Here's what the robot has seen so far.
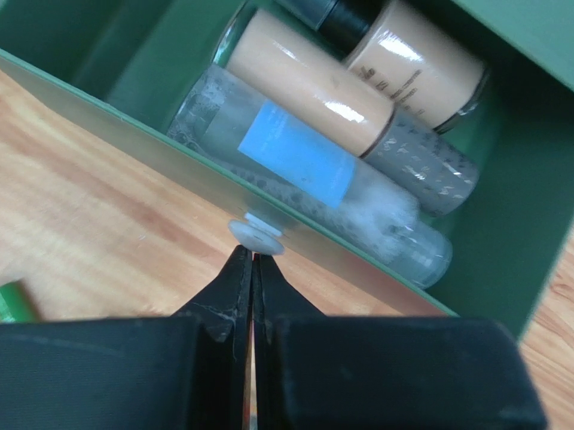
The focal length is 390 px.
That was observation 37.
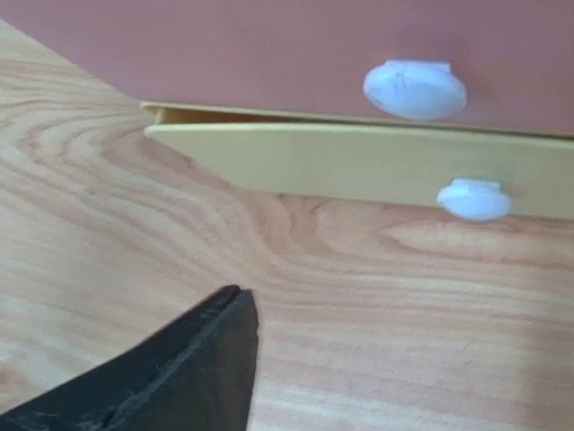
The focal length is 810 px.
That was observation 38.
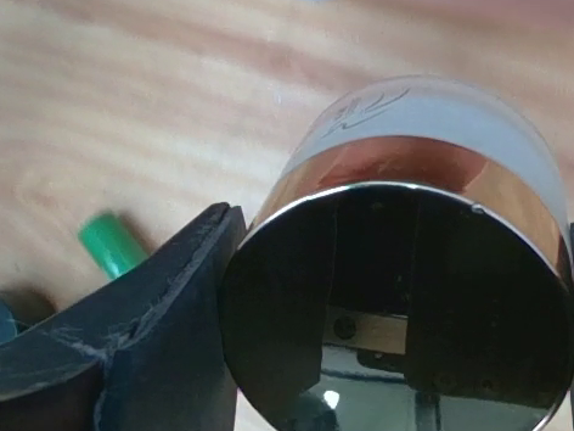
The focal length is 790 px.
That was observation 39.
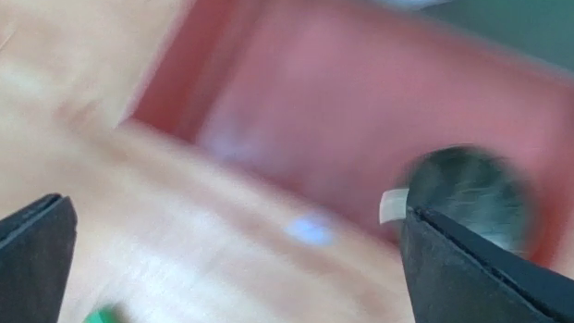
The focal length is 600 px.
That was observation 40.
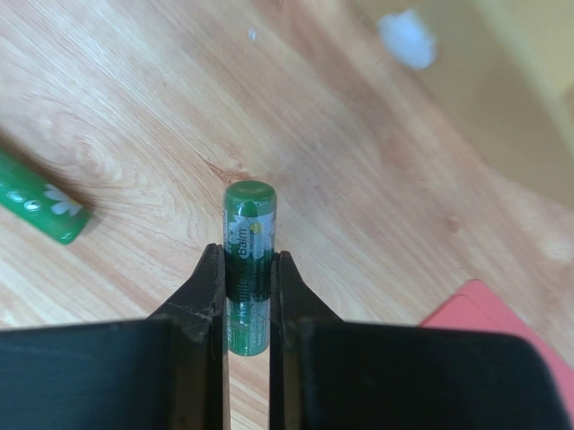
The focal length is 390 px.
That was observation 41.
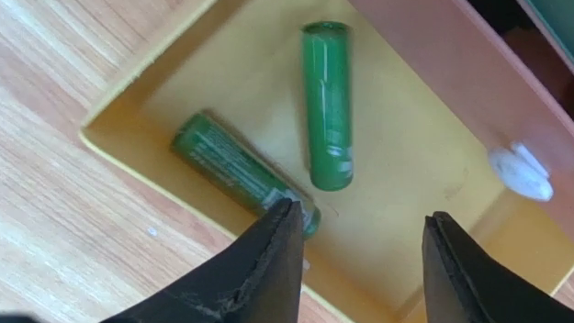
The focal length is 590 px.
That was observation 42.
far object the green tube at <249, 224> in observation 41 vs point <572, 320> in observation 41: point <572, 320> in observation 41
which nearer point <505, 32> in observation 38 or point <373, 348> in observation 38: point <505, 32> in observation 38
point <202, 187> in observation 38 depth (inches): 12
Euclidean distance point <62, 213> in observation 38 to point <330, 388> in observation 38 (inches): 5
